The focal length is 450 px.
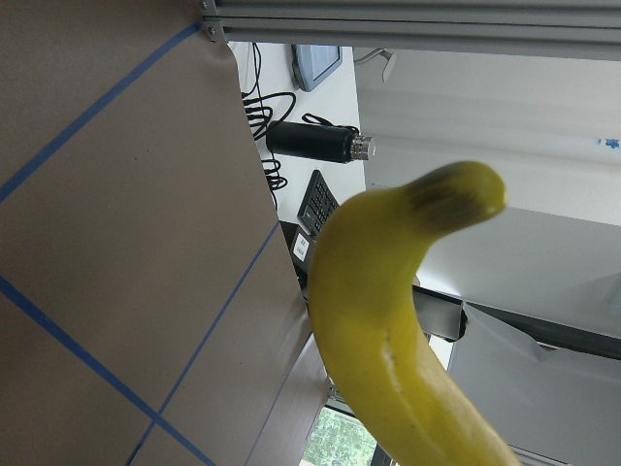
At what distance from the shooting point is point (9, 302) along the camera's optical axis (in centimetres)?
40.4

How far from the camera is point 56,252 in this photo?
0.439 meters

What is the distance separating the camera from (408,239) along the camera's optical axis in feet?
0.441

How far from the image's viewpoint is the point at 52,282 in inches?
17.36

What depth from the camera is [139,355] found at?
57.9 centimetres

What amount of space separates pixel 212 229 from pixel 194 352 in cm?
19.4

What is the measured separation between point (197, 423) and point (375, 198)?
0.718 meters

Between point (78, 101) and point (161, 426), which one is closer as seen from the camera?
point (78, 101)

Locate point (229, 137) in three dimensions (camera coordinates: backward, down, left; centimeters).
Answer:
(-66.1, -14.3, 11.9)

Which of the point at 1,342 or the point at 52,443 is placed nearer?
the point at 1,342

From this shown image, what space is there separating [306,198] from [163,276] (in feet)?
2.160

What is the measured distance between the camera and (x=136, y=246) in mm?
534

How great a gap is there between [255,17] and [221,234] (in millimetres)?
313

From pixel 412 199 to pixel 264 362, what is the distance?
86.5 cm

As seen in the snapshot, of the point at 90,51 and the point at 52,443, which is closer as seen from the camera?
the point at 90,51

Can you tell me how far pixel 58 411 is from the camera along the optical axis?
48.0cm

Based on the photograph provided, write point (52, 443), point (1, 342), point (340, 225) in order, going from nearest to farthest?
point (340, 225) → point (1, 342) → point (52, 443)

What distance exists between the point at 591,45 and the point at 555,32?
0.034m

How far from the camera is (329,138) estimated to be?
913 mm

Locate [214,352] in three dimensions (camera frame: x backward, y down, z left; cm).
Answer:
(-75.1, 19.7, 15.9)

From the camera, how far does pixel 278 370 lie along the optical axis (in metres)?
1.018

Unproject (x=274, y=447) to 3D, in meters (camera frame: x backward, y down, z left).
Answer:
(-1.088, 0.513, 0.088)

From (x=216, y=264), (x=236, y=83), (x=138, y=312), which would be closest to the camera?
(x=138, y=312)
